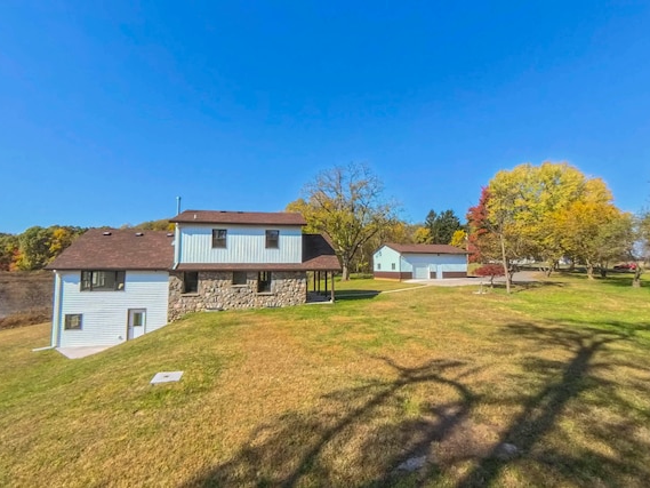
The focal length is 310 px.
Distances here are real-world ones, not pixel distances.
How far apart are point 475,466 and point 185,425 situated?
4.05m

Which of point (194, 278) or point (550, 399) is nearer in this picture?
point (550, 399)

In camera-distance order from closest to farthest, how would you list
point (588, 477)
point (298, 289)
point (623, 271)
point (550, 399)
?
point (588, 477), point (550, 399), point (298, 289), point (623, 271)

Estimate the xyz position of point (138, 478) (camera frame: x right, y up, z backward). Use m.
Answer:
(-2.26, -2.84, -3.67)

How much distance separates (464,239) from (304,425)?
51.4 m

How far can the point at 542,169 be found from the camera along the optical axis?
1490 inches

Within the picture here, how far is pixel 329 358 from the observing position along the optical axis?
306 inches

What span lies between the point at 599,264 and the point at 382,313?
27694 mm

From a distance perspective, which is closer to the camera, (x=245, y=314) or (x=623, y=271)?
(x=245, y=314)

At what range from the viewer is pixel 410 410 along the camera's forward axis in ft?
16.2

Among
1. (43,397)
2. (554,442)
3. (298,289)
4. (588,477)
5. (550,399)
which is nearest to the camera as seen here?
(588,477)

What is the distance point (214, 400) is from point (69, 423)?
8.03 ft

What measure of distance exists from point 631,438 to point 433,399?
2.40 metres

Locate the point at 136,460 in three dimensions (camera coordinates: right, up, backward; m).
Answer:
(-2.49, -2.85, -4.00)

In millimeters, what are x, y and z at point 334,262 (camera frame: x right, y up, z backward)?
(494, -1100, -18315)

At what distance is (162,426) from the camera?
476 cm

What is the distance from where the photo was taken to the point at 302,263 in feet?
59.0

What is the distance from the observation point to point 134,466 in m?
3.87

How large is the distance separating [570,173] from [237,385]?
43.6 m

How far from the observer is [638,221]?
21.0 meters

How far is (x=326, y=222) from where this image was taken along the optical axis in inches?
1498

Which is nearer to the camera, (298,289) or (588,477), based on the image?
(588,477)

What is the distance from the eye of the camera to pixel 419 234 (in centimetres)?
5772
